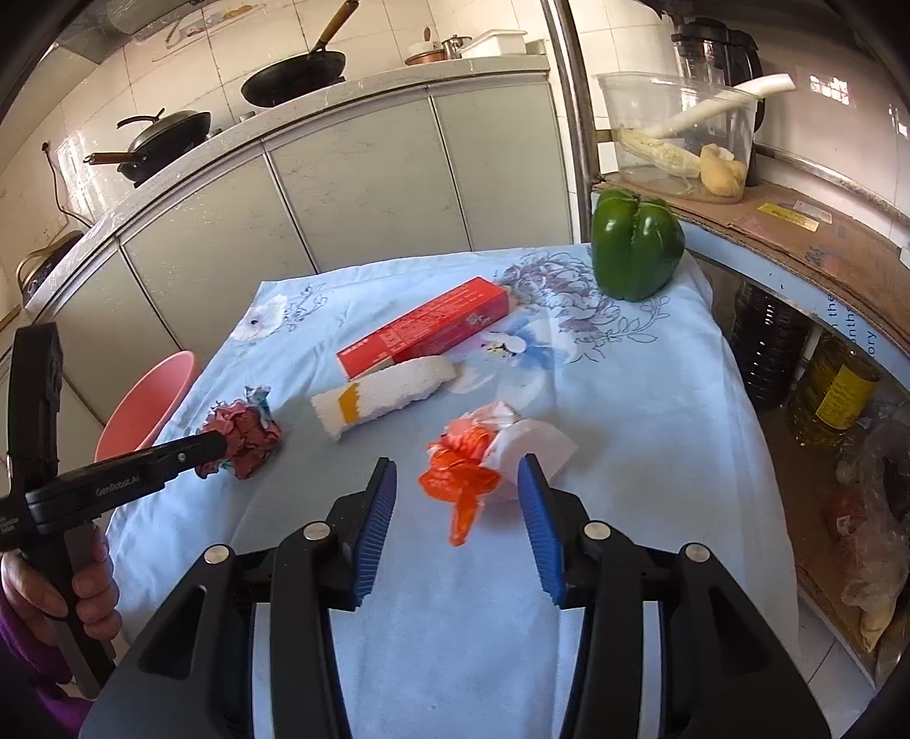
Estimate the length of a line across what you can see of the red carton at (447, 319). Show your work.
Physical size ≈ 13.5 cm
Endpoints: (346, 375), (505, 289)
Apparent size = √((505 − 346)² + (375 − 289)²) = 181 px
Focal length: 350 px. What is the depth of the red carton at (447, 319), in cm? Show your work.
Distance = focal length × physical size ÷ apparent size = 350 × 13.5 ÷ 181 = 26.1 cm
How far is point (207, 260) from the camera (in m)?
0.59
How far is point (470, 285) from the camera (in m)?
0.28
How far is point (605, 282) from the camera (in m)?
0.25
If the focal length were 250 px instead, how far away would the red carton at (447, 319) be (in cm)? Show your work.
Distance = focal length × physical size ÷ apparent size = 250 × 13.5 ÷ 181 = 18.6 cm
